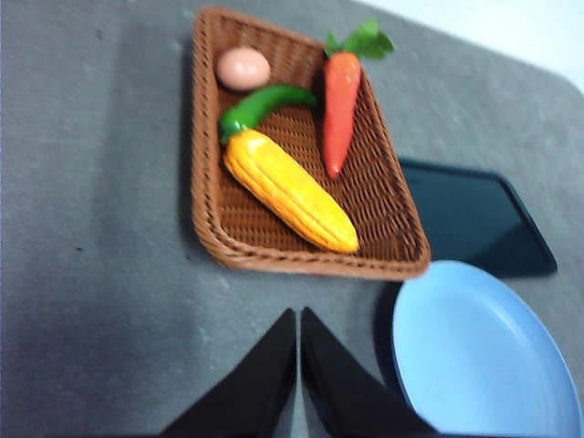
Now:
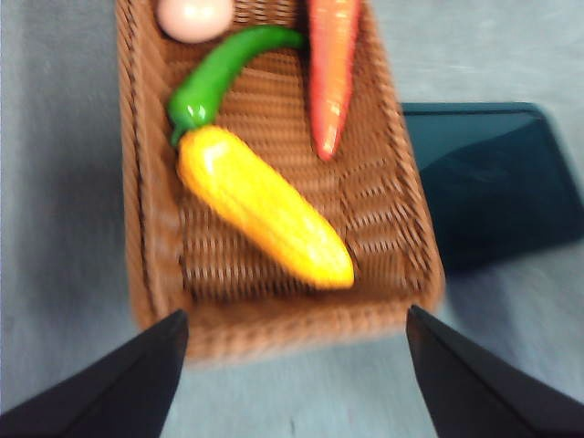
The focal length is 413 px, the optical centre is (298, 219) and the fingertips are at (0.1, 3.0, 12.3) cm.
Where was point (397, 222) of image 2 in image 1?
[390, 214]
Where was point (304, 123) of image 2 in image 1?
[316, 154]
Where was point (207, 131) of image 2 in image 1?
[251, 130]
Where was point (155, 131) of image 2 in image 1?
[213, 131]
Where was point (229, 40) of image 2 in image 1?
[266, 89]
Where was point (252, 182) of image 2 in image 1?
[283, 165]
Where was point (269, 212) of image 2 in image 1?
[294, 187]
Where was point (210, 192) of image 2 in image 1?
[250, 170]
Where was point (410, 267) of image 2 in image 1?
[402, 244]
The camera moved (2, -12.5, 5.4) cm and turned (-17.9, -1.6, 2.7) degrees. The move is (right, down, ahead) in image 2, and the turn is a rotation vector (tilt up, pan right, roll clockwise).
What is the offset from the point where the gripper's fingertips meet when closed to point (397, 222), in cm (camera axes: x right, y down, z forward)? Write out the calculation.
Same point in image 1: (390, 214)
Lens distortion: small
Without the rotation = (390, 214) rotated by (17.9, 1.6, -2.7) degrees = (404, 75)
Parallax in y = 75 - 222 = -147 px
Pixels from centre = 75 - 219 = -144 px
Depth = (focal length × move down - pixels from centre × move ahead) / parallax = (413 × (-12.5) - (-144) × 5.4) / (-147) = (-5162.5 - (-777.6)) / (-147) = -4384.9 / (-147) = 29.8 cm
Right of the camera = (x - centre x) × depth / focal length = (397 - 298) × 29.8 / 413 = 7.1 cm
Down from the camera = (y - centre y) × depth / focal length = (222 - 219) × 29.8 / 413 = 0.2 cm
From the fingertips = (right, down, depth) - fingertips = (7.1, 0.2, 29.8) - (0.1, 3.0, 12.3) = (7.0, -2.8, 17.5) cm
Between the fingers? no
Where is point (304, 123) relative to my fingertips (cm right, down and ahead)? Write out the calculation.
Same point in image 1: (316, 154)
Lens distortion: small
Without the rotation = (316, 154) rotated by (17.9, 1.6, -2.7) degrees = (324, 9)
Parallax in y = 9 - 123 = -114 px
Pixels from centre = 9 - 219 = -210 px
Depth = (focal length × move down - pixels from centre × move ahead) / parallax = (413 × (-12.5) - (-210) × 5.4) / (-114) = (-5162.5 - (-1134)) / (-114) = -4028.5 / (-114) = 35.3 cm
Right of the camera = (x - centre x) × depth / focal length = (304 - 298) × 35.3 / 413 = 0.5 cm
Down from the camera = (y - centre y) × depth / focal length = (123 - 219) × 35.3 / 413 = -8.2 cm
From the fingertips = (right, down, depth) - fingertips = (0.5, -8.2, 35.3) - (0.1, 3.0, 12.3) = (0.4, -11.2, 23.0) cm
Between the fingers? no
